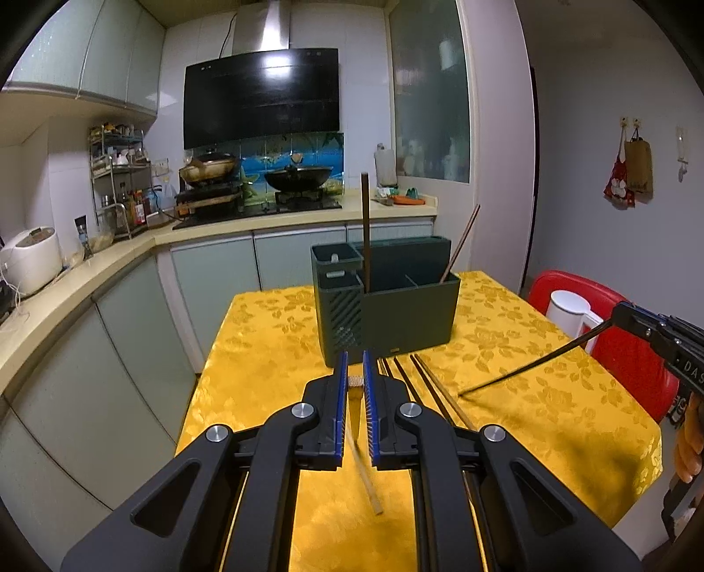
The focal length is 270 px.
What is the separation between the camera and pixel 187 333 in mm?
1089

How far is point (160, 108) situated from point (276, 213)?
1125mm

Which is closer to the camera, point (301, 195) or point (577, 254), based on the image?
point (301, 195)

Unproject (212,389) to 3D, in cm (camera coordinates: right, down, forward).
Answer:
(-20.1, 14.0, 33.9)

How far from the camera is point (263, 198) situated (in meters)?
1.426

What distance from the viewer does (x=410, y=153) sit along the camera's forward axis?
1.260 m

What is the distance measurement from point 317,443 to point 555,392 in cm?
39.3

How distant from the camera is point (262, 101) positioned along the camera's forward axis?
42.81 inches

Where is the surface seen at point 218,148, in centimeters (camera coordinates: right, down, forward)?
(-74.4, -80.8, 124.1)

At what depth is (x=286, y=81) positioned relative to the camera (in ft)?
3.475

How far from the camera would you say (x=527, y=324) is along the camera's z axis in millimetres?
458

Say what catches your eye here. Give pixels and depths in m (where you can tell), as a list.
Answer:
- rice cooker (33, 260)
- kitchen counter (132, 251): 0.713 m
- yellow tablecloth (273, 343): 0.441 m
- red stool (634, 352)
- brown chopstick (460, 246): 0.405 m
- pale chopstick (365, 476): 0.228 m

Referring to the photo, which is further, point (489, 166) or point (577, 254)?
point (577, 254)

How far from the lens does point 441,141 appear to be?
945mm

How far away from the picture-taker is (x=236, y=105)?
1060 mm

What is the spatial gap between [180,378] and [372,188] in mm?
1454

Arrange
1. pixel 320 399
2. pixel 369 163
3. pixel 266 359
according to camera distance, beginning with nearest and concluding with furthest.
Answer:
pixel 320 399
pixel 266 359
pixel 369 163

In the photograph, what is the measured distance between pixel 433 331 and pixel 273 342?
0.866 feet
